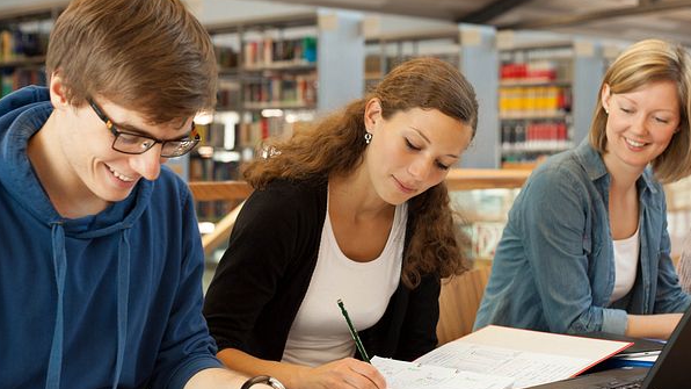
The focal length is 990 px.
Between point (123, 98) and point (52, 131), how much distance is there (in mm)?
170

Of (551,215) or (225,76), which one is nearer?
(551,215)

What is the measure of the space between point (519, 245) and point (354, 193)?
1.64 ft

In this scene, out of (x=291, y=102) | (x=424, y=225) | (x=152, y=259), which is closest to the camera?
(x=152, y=259)

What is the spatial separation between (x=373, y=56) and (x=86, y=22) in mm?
10103

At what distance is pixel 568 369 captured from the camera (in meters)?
1.59

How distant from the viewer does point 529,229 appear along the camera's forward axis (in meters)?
2.22

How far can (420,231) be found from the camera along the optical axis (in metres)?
2.03

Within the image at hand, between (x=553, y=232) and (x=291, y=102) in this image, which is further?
(x=291, y=102)

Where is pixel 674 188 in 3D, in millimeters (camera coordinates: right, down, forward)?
(1817, -33, 5535)

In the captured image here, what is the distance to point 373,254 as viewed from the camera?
2.00 metres

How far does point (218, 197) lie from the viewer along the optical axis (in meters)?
2.88

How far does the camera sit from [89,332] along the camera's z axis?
4.41 ft

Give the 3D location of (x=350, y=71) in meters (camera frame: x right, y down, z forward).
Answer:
(0.05, -1.13, 9.07)

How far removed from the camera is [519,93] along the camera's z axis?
1138 centimetres

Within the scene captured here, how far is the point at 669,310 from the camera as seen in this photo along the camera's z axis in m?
2.47

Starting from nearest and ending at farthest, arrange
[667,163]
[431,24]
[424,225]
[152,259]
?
1. [152,259]
2. [424,225]
3. [667,163]
4. [431,24]

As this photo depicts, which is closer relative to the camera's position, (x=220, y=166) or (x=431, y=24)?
(x=220, y=166)

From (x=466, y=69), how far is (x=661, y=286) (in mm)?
8494

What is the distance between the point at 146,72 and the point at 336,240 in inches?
34.1

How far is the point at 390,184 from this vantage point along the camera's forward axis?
1.88 m

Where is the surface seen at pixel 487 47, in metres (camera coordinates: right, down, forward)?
(1.58, -1.64, 11.03)

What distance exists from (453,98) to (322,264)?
0.41 meters
